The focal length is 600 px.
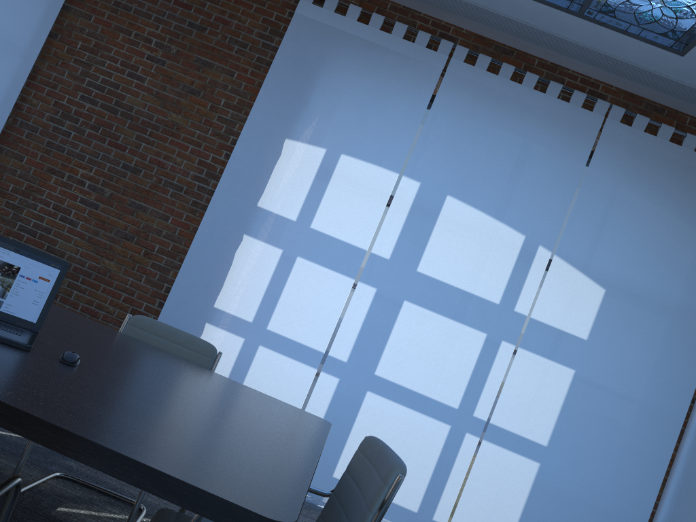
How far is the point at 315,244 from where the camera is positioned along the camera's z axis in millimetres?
4763

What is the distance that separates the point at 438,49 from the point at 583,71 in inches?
47.4

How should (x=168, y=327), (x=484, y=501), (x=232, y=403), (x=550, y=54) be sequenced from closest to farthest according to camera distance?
(x=232, y=403), (x=168, y=327), (x=484, y=501), (x=550, y=54)

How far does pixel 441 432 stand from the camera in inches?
181

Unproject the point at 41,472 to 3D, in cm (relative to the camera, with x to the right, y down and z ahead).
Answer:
(-157, 96, 307)

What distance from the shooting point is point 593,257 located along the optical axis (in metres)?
4.71

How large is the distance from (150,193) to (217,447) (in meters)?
3.69

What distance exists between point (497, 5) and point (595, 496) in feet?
12.4

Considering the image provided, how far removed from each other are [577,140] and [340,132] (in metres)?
1.89

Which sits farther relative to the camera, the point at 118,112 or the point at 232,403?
the point at 118,112

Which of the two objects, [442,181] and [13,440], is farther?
[442,181]

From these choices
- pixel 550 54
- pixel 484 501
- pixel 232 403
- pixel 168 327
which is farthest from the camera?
pixel 550 54

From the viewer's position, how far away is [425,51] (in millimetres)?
4912

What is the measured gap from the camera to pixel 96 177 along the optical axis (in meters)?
4.93

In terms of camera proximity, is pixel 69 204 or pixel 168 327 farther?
pixel 69 204

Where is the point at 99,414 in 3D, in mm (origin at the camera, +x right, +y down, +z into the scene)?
(-616, 320, 1493)

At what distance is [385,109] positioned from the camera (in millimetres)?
4865

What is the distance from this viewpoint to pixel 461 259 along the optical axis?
4729 mm

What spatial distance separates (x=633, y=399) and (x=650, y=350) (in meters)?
0.40

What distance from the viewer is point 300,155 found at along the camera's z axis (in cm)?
484

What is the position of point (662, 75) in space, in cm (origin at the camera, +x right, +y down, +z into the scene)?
(238, -159, 457)

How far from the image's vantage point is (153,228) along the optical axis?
4.88m

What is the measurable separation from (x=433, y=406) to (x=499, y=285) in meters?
1.07
